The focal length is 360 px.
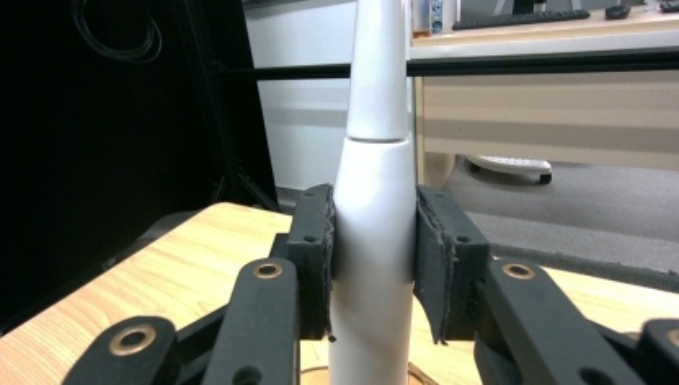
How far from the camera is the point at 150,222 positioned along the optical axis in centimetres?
130.6

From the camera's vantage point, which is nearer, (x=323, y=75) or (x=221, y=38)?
(x=323, y=75)

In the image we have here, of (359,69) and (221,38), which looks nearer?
(359,69)

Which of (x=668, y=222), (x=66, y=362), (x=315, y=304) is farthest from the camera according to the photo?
(x=668, y=222)

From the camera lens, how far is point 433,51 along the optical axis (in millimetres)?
1086

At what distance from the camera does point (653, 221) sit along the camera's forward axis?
1.273 meters

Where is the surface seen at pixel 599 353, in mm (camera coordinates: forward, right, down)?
(50, 37, 23)

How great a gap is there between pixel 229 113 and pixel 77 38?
0.501 meters

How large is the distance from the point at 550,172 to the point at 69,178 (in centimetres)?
181.5

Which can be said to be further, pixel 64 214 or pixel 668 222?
pixel 668 222

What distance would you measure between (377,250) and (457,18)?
1.772 m

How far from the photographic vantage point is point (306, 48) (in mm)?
1371

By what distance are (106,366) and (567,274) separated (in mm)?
395

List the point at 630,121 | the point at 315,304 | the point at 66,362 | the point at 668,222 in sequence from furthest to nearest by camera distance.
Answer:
the point at 668,222, the point at 630,121, the point at 66,362, the point at 315,304

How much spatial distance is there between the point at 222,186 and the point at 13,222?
25.97 inches

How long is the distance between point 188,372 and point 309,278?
0.028m

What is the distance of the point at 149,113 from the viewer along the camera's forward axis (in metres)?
1.247

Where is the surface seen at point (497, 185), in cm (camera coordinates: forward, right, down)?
(163.2, 72.7, -3.4)

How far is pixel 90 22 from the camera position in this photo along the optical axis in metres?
1.060

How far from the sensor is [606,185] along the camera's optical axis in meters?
1.518

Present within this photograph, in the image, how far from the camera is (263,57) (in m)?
1.477

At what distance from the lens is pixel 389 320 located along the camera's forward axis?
0.100m

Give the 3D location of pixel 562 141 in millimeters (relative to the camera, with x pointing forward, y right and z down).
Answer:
(1106, 700, -161)
